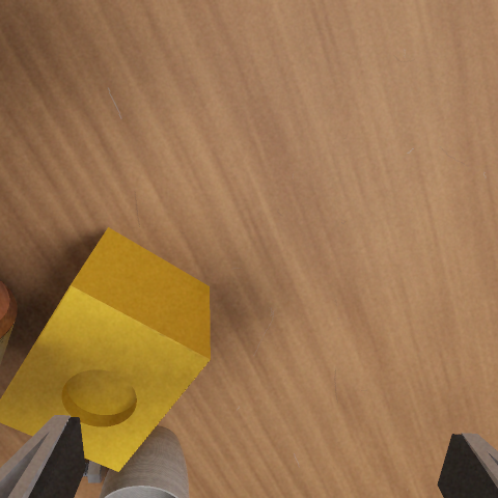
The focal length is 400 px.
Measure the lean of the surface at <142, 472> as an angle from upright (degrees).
2 degrees
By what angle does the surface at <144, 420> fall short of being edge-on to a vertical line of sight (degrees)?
90 degrees
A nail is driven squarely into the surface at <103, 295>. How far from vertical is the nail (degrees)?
90 degrees
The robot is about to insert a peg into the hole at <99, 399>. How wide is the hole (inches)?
1.1 in
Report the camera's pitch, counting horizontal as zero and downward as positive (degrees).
66 degrees
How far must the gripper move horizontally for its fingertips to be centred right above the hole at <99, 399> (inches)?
2.5 in
